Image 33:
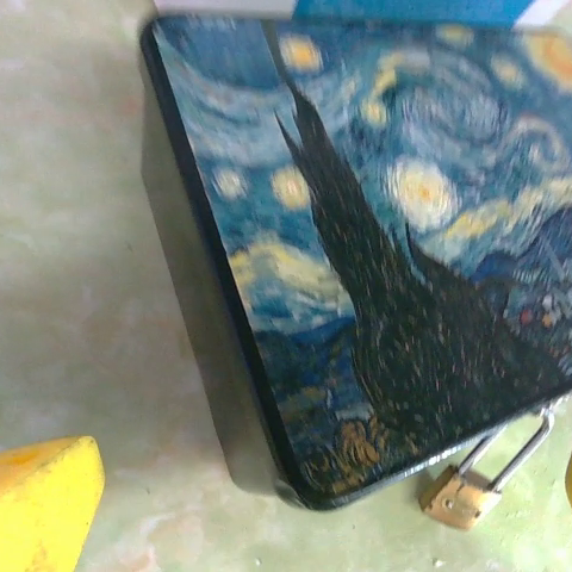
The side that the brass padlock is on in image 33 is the right.
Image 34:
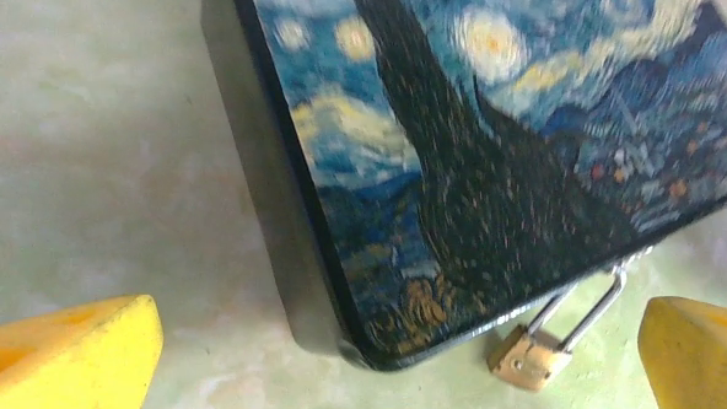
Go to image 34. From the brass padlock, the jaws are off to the left as seen in the photo.
